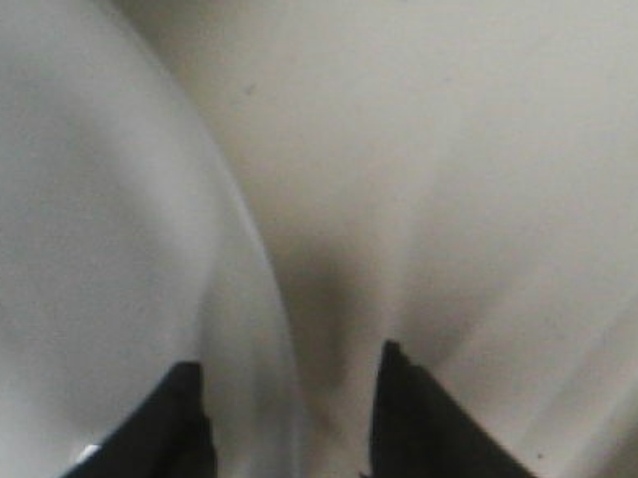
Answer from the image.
Input: is the camera less than 14 cm away from the point at (61, 22)
Answer in JSON.
Output: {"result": true}
Input: how far between the point at (40, 382) and the point at (293, 375)
[centimetres] Answer in JSON.
Output: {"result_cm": 4.0}
Input: Which object, the point at (293, 375) or the point at (13, 82), has more distance to the camera? Answer in JSON.
Output: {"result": "point at (293, 375)"}
Input: Less than 8 cm from the camera: is that where the point at (419, 321) is? Answer in JSON.
Output: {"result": false}
Input: I'd like to know the distance between the point at (13, 82) and the point at (419, 321). [centimetres] Answer in JSON.
Output: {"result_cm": 7.2}
